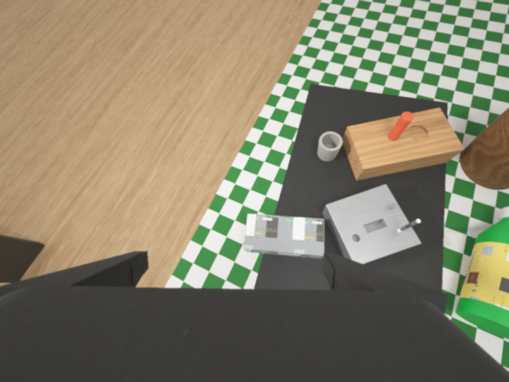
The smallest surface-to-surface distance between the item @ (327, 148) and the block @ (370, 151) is 1.2 cm.
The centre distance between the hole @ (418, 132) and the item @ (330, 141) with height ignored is 11.5 cm.
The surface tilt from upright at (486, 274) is 33 deg.
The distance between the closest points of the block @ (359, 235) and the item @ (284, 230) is 0.8 cm.
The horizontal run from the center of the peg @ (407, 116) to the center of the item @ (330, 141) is 8.1 cm.
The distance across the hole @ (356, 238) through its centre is 0.9 cm.
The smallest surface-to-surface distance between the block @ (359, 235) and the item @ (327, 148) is 6.8 cm.
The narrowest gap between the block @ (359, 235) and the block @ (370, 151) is 2.5 cm.
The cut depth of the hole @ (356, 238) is 1.0 cm.
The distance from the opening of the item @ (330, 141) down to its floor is 2.5 cm.
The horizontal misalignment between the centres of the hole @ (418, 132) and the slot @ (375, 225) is 14.7 cm.
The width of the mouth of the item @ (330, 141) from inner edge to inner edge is 2.4 cm.
